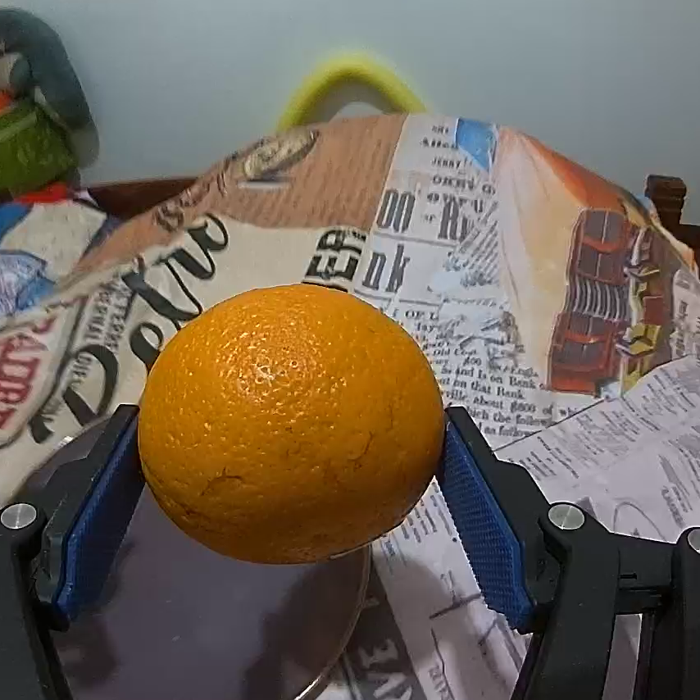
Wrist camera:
[request] What's the distance to the larger orange at (291, 415) from the camera position? In centimetres, please.
[reply] 8.7
[request] Measure the width of the larger orange at (291, 415) from the image. In centimetres, please.
[reply] 6.2
